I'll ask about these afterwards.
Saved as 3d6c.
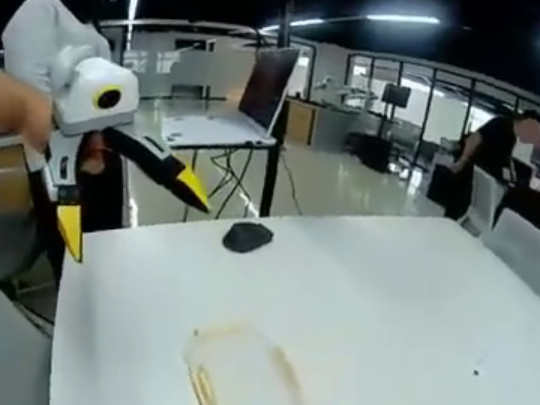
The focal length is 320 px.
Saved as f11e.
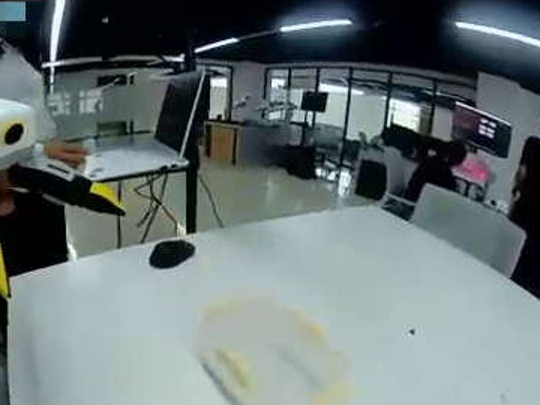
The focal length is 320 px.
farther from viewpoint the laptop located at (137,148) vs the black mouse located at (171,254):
The laptop
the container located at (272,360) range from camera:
381 mm
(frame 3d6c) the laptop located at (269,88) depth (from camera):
797 mm
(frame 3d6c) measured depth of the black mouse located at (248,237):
582 mm
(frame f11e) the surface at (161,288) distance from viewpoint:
503 mm
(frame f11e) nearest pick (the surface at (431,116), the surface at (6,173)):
The surface at (6,173)
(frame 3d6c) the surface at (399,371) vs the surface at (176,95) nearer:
The surface at (399,371)
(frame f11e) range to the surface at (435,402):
330 mm
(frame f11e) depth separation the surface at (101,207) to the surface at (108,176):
370 mm
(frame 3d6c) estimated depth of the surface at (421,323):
475 mm
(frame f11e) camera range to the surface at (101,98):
4866 mm
